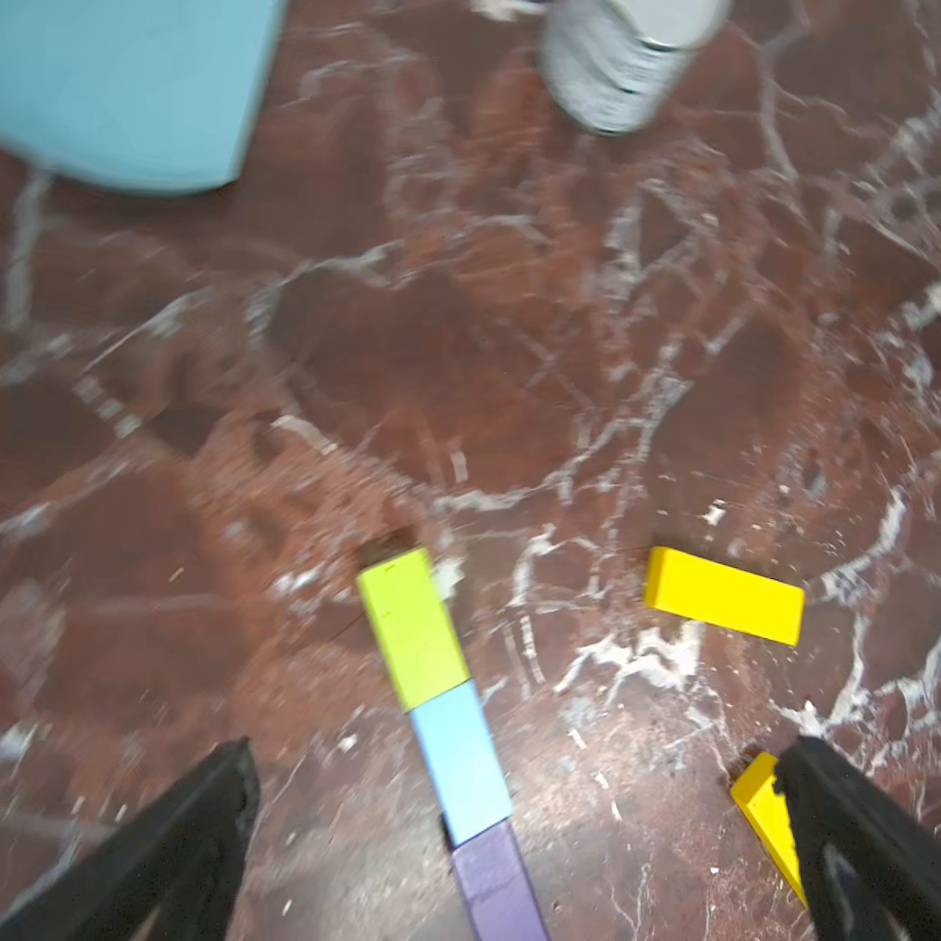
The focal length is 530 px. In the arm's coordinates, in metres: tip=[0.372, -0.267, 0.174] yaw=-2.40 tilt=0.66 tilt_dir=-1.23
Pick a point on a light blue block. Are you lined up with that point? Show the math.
Light blue block: at (452, 730)
Going straight down, the gripper lands at: (422, 634)
Gap right in the image ≈ 0.014 m
Gap up in the image ≈ -0.040 m
Image right, in the arm's axes = (cos(yaw), sin(yaw)) = (cos(-2.40), sin(-2.40)) = (-0.737, -0.675)
Image up, in the arm's axes = (-sin(yaw), cos(yaw)) = (0.675, -0.737)
Move = gap right × image right + gap up × image up = 0.014 × (-0.737, -0.675) + (-0.040) × (0.675, -0.737) = (-0.037, 0.020) m
Target = tip + move = (0.372, -0.267) + (-0.037, 0.020) = (0.335, -0.247) m
Distance to move = √((-0.037)² + 0.020²) = 0.042 m
Lined up (within 0.02 m)? 0.042 ≥ 0.02, so no
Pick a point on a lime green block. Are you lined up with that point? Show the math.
Lime green block: at (405, 609)
Going straight down, the gripper lands at: (422, 634)
Gap right in the image ≈ -0.008 m
Gap up in the image ≈ 0.010 m
Image right, in the arm's axes = (cos(yaw), sin(yaw)) = (cos(-2.40), sin(-2.40)) = (-0.737, -0.675)
Image up, in the arm's axes = (-sin(yaw), cos(yaw)) = (0.675, -0.737)
Move = gap right × image right + gap up × image up = -0.008 × (-0.737, -0.675) + 0.010 × (0.675, -0.737) = (0.013, -0.002) m
Target = tip + move = (0.372, -0.267) + (0.013, -0.002) = (0.385, -0.269) m
Distance to move = √(0.013² + (-0.002)²) = 0.013 m
Lined up (within 0.02 m)? 0.013 < 0.02, so yes
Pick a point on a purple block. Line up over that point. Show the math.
Purple block: at (488, 860)
Going straight down, the gripper lands at: (422, 634)
Gap right in the image ≈ 0.032 m
Gap up in the image ≈ -0.094 m
Image right, in the arm's axes = (cos(yaw), sin(yaw)) = (cos(-2.40), sin(-2.40)) = (-0.737, -0.675)
Image up, in the arm's axes = (-sin(yaw), cos(yaw)) = (0.675, -0.737)
Move = gap right × image right + gap up × image up = 0.032 × (-0.737, -0.675) + (-0.094) × (0.675, -0.737) = (-0.087, 0.048) m
Target = tip + move = (0.372, -0.267) + (-0.087, 0.048) = (0.285, -0.219) m
Distance to move = √((-0.087)² + 0.048²) = 0.099 m
Lined up before the move (within 0.02 m)? 0.099 ≥ 0.02, so no
